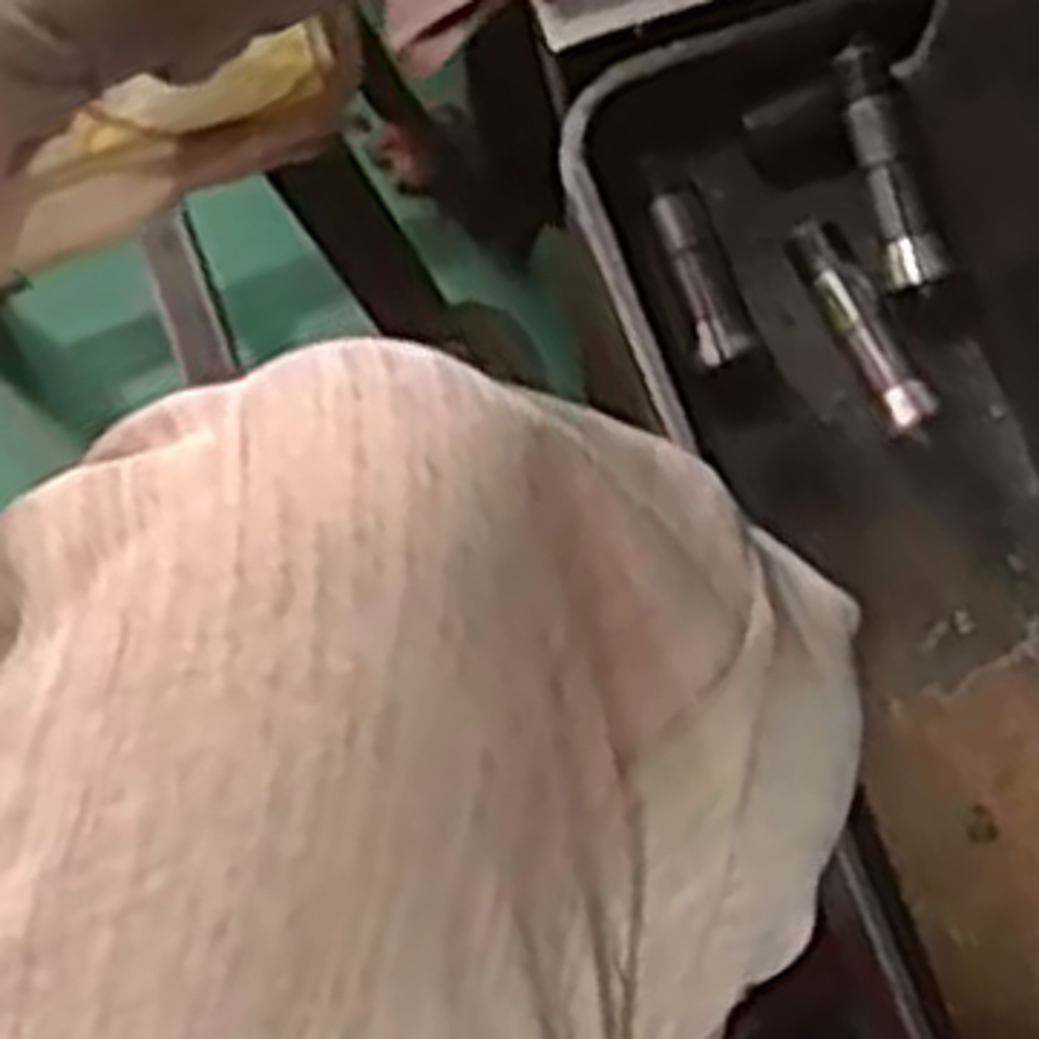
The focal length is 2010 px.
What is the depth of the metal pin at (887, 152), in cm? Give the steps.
Endpoints: (851, 42), (925, 294)
True size ~ 7.8 cm
Size in the image = sqrt((925 - 851)**2 + (294 - 42)**2) = 263 px
Distance = focal length * true size / size in the image = 2010 * 7.8 / 263 = 59.6 cm
